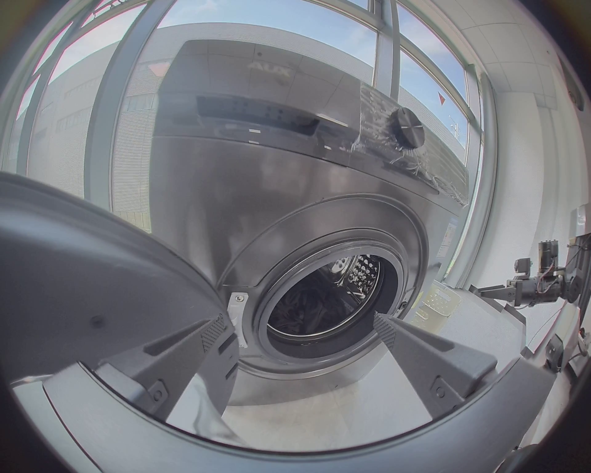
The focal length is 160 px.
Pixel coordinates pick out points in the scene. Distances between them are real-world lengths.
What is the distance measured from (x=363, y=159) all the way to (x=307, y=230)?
108 millimetres

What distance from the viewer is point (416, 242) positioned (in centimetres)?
26.0

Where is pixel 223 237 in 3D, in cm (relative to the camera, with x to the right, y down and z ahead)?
(-7.8, 0.2, 16.6)

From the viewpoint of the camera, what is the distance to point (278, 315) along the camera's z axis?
40.8 cm

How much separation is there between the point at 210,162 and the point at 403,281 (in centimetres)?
39.7

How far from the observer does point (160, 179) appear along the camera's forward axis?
0.414 feet

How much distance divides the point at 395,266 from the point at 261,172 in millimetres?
275

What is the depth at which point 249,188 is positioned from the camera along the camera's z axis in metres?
0.154

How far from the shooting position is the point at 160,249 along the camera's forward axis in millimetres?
88

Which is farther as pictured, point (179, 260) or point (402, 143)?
point (402, 143)

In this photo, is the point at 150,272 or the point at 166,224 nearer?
the point at 150,272

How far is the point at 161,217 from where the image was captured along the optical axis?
0.139 m

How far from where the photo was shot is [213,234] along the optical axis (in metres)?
0.162

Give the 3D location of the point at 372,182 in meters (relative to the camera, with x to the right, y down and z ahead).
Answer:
(0.098, -0.068, 0.184)

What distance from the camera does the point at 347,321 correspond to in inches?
15.89

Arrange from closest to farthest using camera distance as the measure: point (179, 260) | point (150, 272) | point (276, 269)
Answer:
point (150, 272)
point (179, 260)
point (276, 269)

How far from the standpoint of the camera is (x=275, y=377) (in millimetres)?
309

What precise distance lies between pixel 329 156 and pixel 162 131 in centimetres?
17.3

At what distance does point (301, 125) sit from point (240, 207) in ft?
0.337

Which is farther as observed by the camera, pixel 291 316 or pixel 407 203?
pixel 291 316

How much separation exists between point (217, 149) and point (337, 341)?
465 millimetres

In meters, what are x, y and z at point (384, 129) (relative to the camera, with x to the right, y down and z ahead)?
(0.110, -0.131, 0.158)

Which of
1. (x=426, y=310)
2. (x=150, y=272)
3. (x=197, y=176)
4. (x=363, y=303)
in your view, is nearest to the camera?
(x=150, y=272)
